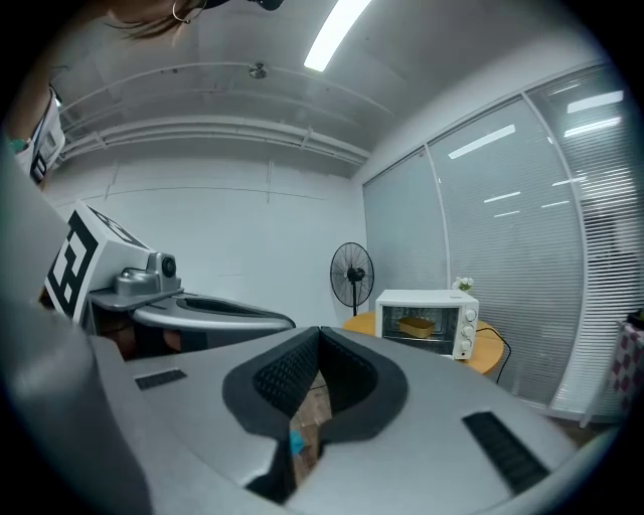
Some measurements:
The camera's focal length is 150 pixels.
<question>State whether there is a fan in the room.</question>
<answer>Yes, a black fan.</answer>
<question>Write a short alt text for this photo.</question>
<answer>A fisheye view past gray gripper jaws shows a white toaster oven on a round table, with a black fan by a white wall.</answer>
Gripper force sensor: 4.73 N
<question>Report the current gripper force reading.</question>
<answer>The gripper force sensor reads 4.73 N.</answer>
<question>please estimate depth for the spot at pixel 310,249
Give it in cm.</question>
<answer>Approx. 203 cm.</answer>
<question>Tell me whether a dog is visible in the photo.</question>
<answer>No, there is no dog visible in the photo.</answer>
